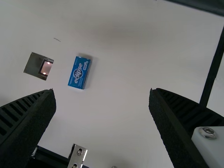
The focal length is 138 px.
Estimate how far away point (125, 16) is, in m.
0.363
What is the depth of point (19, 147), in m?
0.067
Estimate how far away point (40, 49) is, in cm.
37.0
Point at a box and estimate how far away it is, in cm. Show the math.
Location: (79, 72)
Edge pixels: (75, 87), (83, 57)
Span in the image = sqrt((83 - 75)^2 + (87 - 57)^2) = 31 px
Actual span: about 7.6 cm
Distance from the camera = focal length * actual span / span in the image = 138 * 7.6 / 31 = 33.8 cm
